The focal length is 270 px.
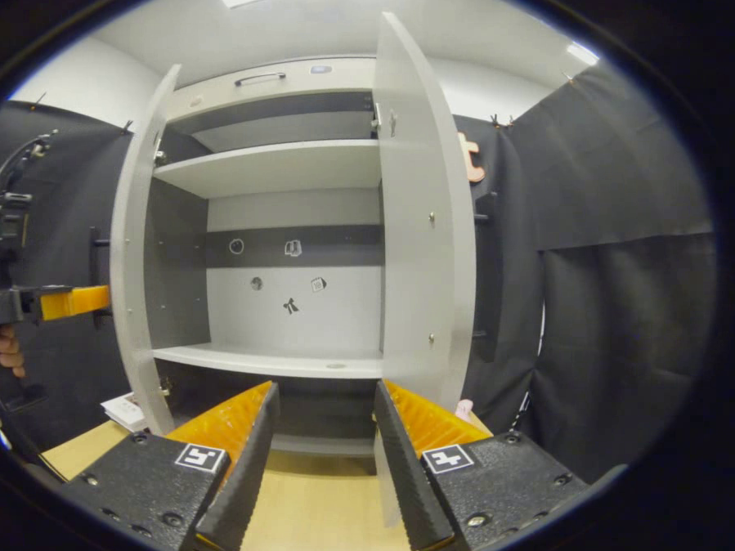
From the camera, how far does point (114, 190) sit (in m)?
0.417

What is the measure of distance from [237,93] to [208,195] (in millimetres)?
231

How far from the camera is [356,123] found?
353 mm

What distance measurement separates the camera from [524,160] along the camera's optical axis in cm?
53.4

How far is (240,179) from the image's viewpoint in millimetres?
344

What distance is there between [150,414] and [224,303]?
0.879ft

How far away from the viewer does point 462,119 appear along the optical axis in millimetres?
532

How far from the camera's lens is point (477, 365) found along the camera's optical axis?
0.581m

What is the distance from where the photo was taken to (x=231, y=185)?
36.4cm

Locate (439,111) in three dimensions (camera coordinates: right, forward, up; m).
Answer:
(0.039, 0.100, 0.089)

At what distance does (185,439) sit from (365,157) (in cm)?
35.1

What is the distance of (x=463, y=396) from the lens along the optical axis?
1.931 ft

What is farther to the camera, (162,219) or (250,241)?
(250,241)

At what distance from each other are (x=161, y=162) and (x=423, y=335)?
41.5cm

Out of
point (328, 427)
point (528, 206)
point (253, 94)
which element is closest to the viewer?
point (253, 94)

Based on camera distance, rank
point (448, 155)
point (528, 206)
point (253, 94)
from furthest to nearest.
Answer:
point (528, 206) → point (253, 94) → point (448, 155)

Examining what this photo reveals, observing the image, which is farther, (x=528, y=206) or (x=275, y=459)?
(x=528, y=206)

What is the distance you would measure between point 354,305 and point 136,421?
0.452 metres

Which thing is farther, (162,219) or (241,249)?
(241,249)

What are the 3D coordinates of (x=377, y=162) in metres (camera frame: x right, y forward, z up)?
(0.018, 0.324, 0.173)

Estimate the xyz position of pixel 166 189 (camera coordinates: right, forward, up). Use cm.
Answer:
(-30.0, 29.3, 15.7)

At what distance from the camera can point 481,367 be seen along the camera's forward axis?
582 millimetres

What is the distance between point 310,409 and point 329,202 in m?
0.402
